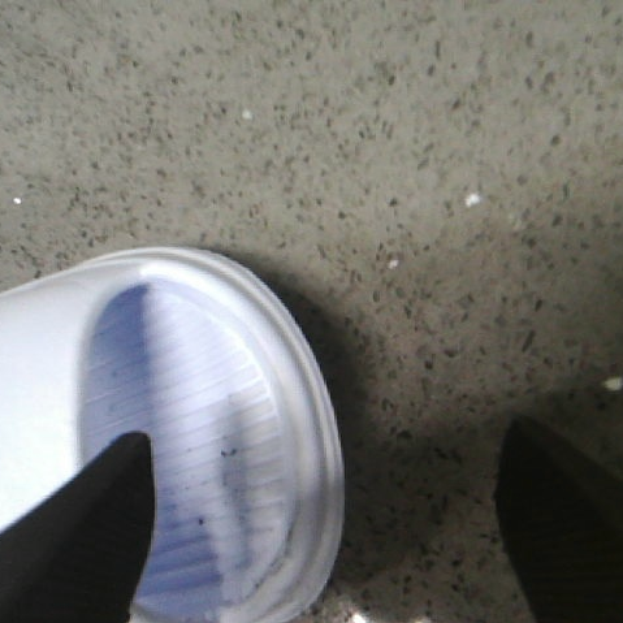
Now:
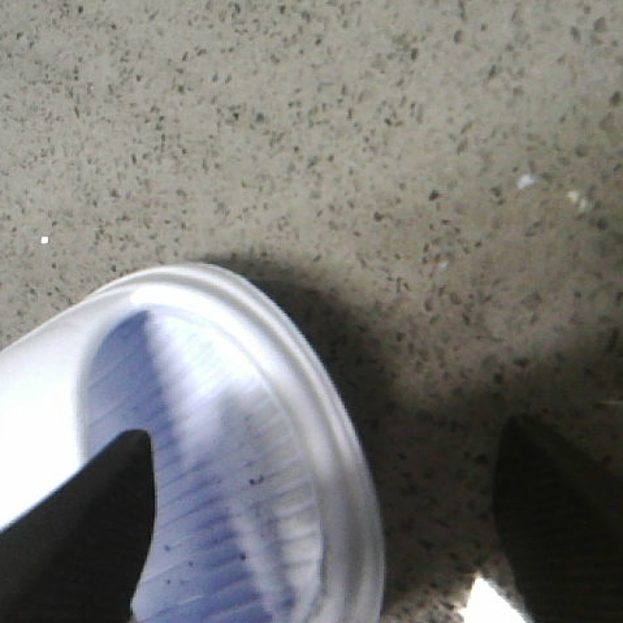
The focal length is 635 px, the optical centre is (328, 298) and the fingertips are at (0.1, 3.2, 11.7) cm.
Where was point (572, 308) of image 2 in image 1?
[498, 310]
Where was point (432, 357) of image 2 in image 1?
[374, 341]
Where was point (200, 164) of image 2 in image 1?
[184, 149]
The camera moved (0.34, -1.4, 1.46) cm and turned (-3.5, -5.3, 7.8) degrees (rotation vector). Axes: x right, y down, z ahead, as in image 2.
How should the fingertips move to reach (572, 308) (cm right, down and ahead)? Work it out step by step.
Same point in image 1: (498, 310)
Lens distortion: small
Corrected for the turn = (498, 310) rotated by (3.5, 5.3, -7.8) degrees = (560, 243)
Parallax in y = 243 − 308 = -65 px
Pixels from centre = 243 − 298 = -55 px
Depth = (focal length × move down − pixels from centre × move ahead) / parallax = (635 × (-1.4) − (-55) × 1.46) / (-65) = (-889 − (-80.3)) / (-65) = -808.7 / (-65) = 12.4 cm
Right of the camera = (x − centre x) × depth / focal length = (572 − 328) × 12.4 / 635 = 4.8 cm
Down from the camera = (y − centre y) × depth / focal length = (308 − 298) × 12.4 / 635 = 0.2 cm
Offset = (right, down, depth) − fingertips = (4.8, 0.2, 12.4) − (0.1, 3.2, 11.7) = (4.7, -3.0, 0.7) cm
Would the fingertips close on that exact spot? no
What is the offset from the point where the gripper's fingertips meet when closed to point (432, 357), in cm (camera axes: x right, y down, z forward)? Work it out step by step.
Same point in image 1: (374, 341)
Lens distortion: small
Corrected for the turn = (374, 341) rotated by (3.5, 5.3, -7.8) degrees = (436, 292)
Parallax in y = 292 − 357 = -65 px
Pixels from centre = 292 − 298 = -6 px
Depth = (focal length × move down − pixels from centre × move ahead) / parallax = (635 × (-1.4) − (-6) × 1.46) / (-65) = (-889 − (-8.76)) / (-65) = -880.24 / (-65) = 13.5 cm
Right of the camera = (x − centre x) × depth / focal length = (432 − 328) × 13.5 / 635 = 2.2 cm
Down from the camera = (y − centre y) × depth / focal length = (357 − 298) × 13.5 / 635 = 1.3 cm
Offset = (right, down, depth) − fingertips = (2.2, 1.3, 13.5) − (0.1, 3.2, 11.7) = (2.1, -1.9, 1.8) cm
Would the fingertips close on that exact spot? no
